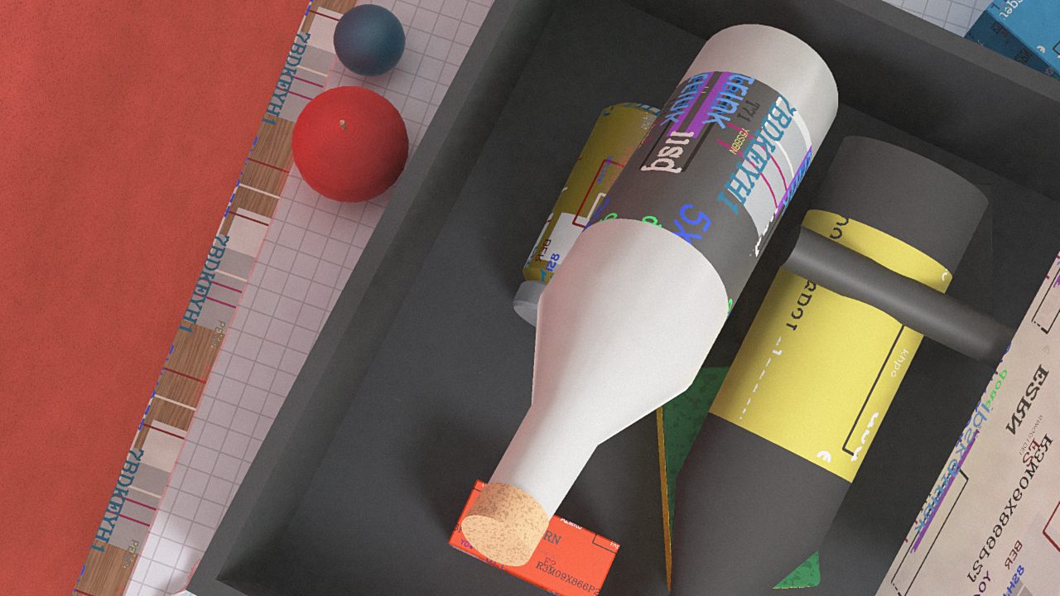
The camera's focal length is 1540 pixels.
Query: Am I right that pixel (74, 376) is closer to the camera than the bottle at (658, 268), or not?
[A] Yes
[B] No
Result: [B]
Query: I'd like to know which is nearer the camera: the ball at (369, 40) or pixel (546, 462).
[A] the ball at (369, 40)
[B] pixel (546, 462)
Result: [B]
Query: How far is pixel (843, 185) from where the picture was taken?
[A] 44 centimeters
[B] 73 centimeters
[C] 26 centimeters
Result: [B]
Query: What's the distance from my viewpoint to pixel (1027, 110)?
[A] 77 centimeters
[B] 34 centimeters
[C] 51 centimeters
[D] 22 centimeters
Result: [A]
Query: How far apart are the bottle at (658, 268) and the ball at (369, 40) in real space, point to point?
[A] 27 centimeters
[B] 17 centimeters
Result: [A]
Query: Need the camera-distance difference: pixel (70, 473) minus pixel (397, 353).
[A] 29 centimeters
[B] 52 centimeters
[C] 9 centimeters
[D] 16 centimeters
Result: [B]
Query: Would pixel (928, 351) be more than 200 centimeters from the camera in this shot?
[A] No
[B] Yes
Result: [A]
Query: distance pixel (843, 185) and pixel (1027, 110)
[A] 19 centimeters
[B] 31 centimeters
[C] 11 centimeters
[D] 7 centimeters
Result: [C]
